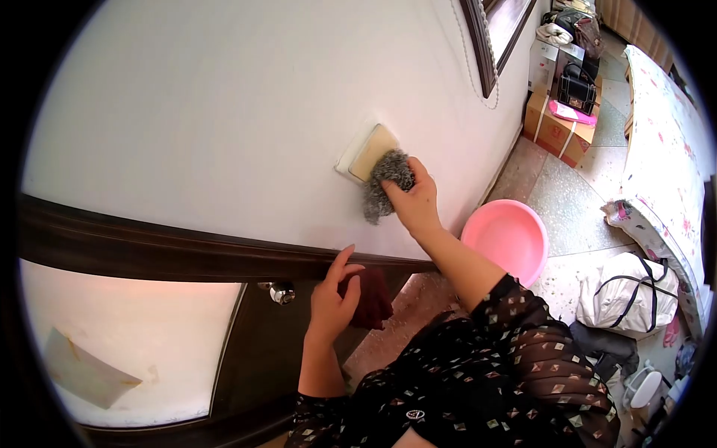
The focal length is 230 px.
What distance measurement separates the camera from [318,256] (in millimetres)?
320

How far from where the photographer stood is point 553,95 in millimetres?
695

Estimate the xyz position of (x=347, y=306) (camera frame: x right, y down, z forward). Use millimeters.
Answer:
(-32, 102, 306)

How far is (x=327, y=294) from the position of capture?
30.6 centimetres

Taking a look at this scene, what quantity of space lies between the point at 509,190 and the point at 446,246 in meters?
1.046

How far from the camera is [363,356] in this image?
1359 mm

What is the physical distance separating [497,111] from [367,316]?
0.702 meters

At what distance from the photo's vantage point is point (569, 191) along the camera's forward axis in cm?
89.5

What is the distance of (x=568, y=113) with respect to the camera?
0.650 m

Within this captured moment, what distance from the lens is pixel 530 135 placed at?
0.977m

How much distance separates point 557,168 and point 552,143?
157 mm

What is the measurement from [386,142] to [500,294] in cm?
24.4

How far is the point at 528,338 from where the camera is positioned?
0.610 ft

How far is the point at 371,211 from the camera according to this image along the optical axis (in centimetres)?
31.6

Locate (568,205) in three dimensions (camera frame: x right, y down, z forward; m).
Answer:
(1.072, -0.150, 0.895)

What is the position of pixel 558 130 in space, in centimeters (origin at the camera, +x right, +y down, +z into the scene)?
(90.5, -49.2, 74.2)

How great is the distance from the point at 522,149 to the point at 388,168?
1.206 meters

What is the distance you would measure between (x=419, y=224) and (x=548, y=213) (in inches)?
43.42
